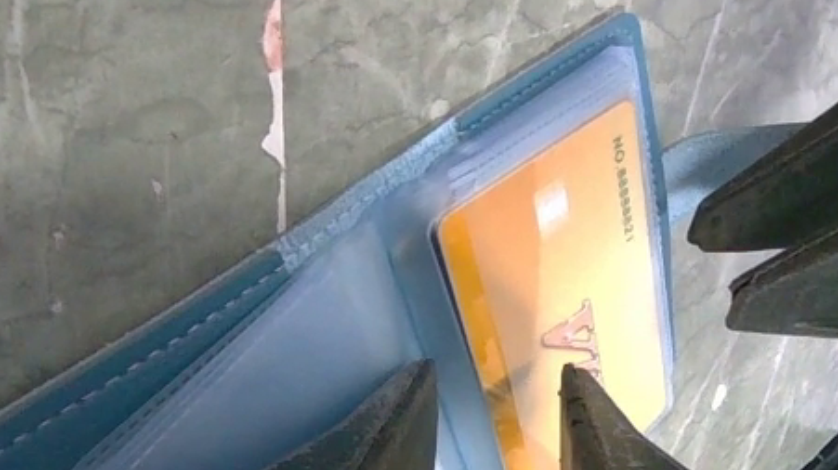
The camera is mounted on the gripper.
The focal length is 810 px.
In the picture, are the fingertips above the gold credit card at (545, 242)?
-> no
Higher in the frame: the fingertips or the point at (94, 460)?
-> the fingertips
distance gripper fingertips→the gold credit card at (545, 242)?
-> 2.8 cm
